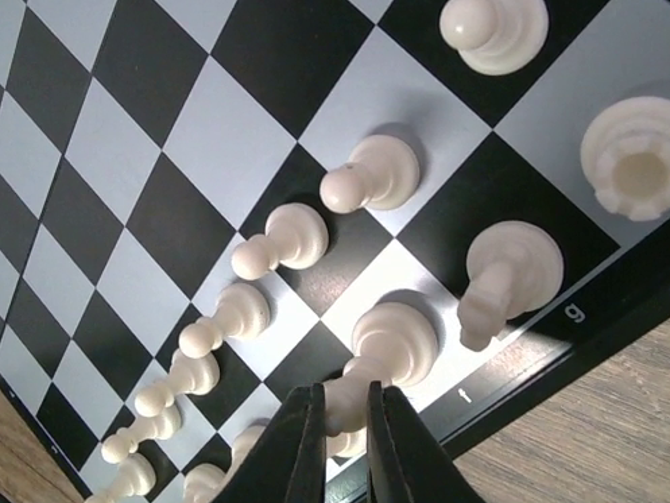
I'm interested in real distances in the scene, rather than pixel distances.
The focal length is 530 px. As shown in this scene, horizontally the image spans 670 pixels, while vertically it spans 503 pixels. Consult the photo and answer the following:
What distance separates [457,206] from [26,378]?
205 mm

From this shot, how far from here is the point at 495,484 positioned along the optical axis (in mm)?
144

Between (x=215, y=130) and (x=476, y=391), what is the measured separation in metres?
0.088

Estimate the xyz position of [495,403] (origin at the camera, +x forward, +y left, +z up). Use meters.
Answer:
(0.117, -0.035, -0.033)

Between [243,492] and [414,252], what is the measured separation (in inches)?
2.68

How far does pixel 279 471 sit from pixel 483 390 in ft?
0.222

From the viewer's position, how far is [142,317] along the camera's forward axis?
170mm

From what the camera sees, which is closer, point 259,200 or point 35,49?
point 259,200

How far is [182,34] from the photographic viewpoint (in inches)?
5.02

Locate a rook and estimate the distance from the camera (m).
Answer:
(639, 158), 0.065 m

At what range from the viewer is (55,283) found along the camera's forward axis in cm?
18.9

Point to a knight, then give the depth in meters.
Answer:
[502, 274], 0.081 meters

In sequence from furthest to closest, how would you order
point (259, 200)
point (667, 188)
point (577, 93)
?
point (259, 200) > point (577, 93) > point (667, 188)

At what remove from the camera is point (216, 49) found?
0.406 feet

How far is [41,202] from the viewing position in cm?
17.9

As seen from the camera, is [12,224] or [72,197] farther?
[12,224]

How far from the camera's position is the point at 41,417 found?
0.751 feet

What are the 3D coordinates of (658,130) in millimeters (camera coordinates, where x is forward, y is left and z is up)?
(79, -50, 19)

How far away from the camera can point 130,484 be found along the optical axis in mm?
192
